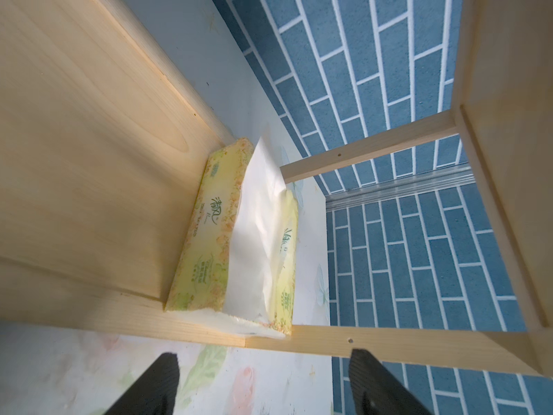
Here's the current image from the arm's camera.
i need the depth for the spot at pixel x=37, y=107 approx. 4.5 inches
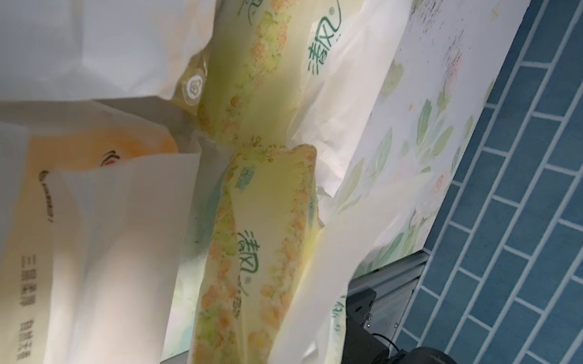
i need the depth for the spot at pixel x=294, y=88 approx. 5.5 inches
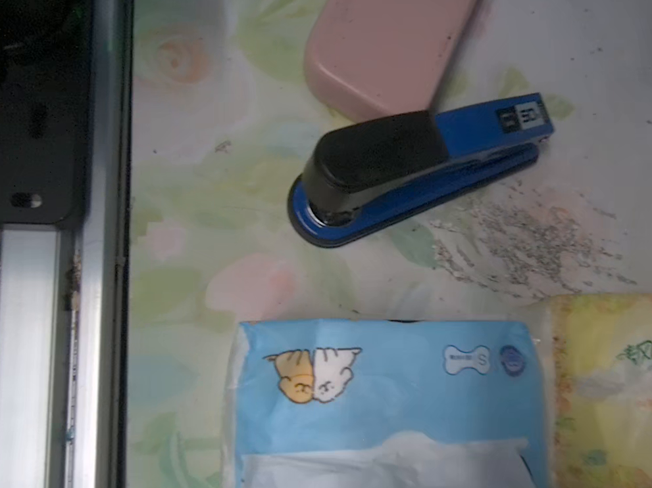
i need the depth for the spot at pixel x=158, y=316 approx. 9.3 inches
